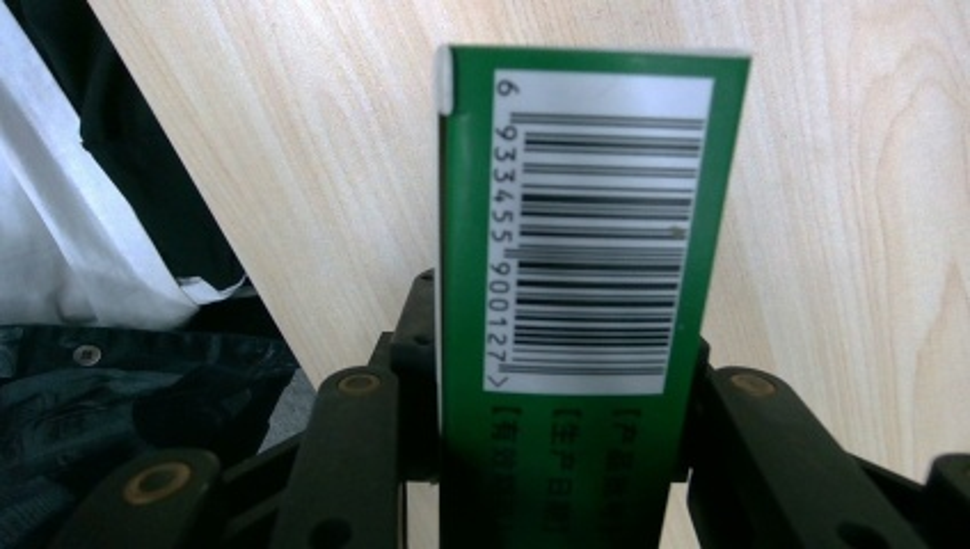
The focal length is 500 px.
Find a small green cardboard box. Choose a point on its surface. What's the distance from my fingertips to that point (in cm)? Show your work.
Where the fingertips would meet: pixel (523, 302), depth ≈ 11.2 cm
Small green cardboard box: pixel (584, 284), depth ≈ 6.2 cm
Ahead = object depth - fingertip depth = 6.2 - 11.2 = -5.0 cm
Right of the fingertips ≈ 0.4 cm
Down from the fingertips ≈ -0.5 cm
Distance = √(ahead² + right² + down²) = √((-5.0)² + 0.4² + (-0.5)²) = 5.0 cm
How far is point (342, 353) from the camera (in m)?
0.215
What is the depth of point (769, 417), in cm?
6.5
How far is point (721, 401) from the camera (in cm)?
6.9
